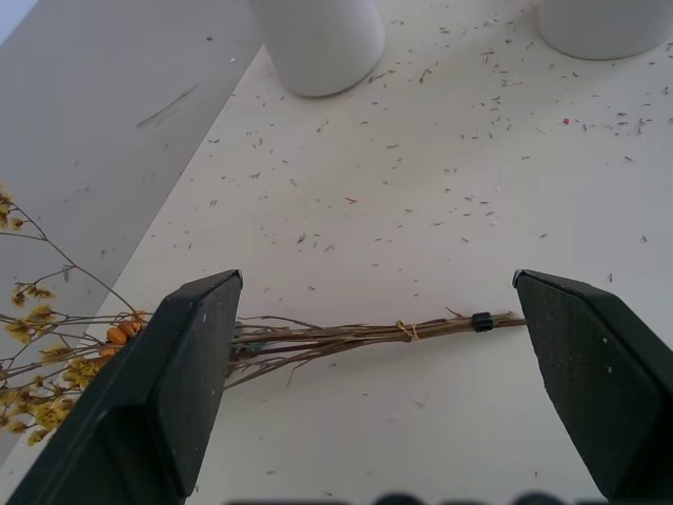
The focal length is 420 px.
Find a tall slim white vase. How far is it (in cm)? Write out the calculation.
Position in the image: (326, 44)
Opposite edges: (267, 47), (383, 47)
Apparent span = 383 − 267 = 116 px
Physical span ≈ 7.8 cm
Distance = focal length × physical span / apparent span = 420 × 7.8 / 116 = 28.2 cm
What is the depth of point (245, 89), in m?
0.330
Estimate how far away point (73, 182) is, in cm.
36.1
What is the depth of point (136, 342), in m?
0.068
